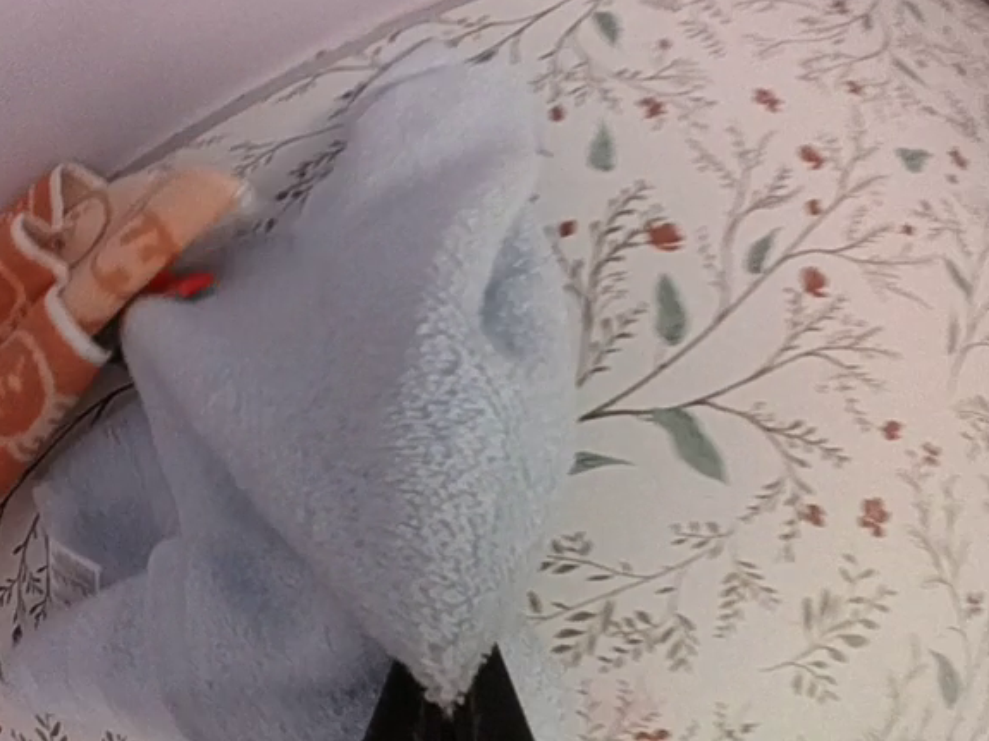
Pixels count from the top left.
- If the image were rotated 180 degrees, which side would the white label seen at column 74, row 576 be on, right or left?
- right
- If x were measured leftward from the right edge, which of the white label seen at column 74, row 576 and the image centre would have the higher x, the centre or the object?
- the object
